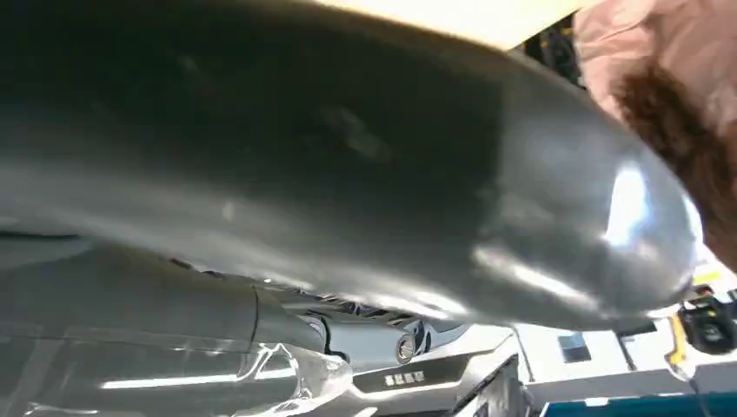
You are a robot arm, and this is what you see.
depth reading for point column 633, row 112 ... 30.0 inches.
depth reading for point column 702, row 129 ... 27.1 inches.
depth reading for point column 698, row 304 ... 56.3 inches.
